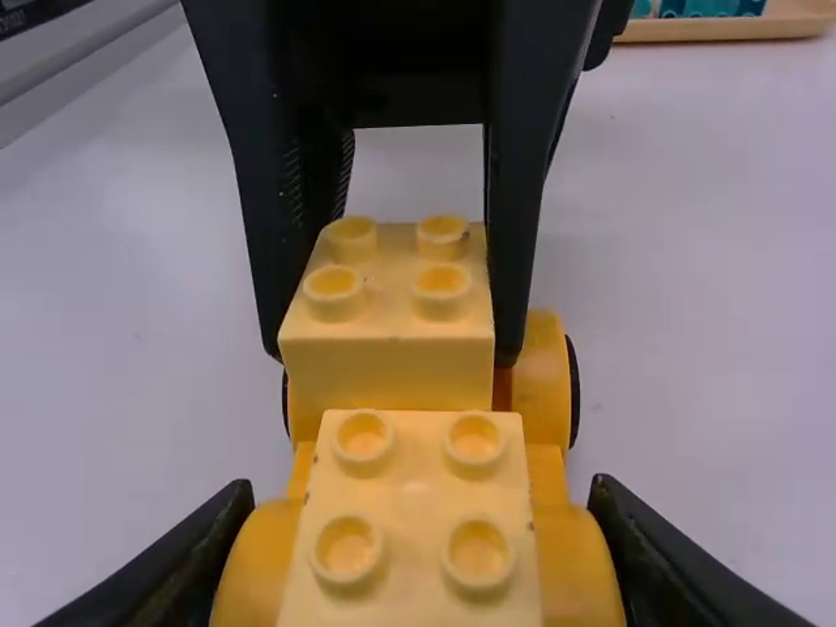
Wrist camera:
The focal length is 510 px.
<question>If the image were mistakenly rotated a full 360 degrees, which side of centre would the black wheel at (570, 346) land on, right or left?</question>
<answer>right</answer>
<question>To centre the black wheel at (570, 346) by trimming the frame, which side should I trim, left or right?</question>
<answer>left</answer>
